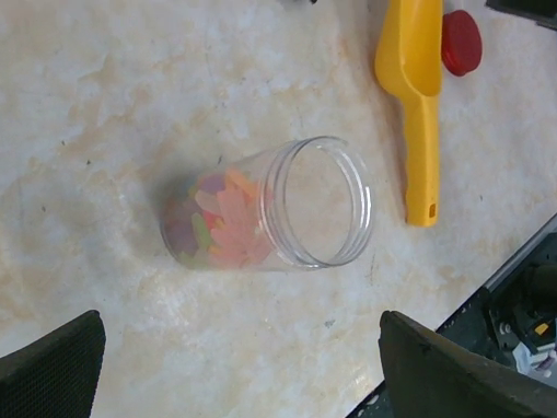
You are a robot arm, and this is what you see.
1. When you look at this photo, can you tell me which of the two, the red lid or the yellow scoop, is positioned farther away from the camera that took it? Tell me briefly.
The farther one is the red lid.
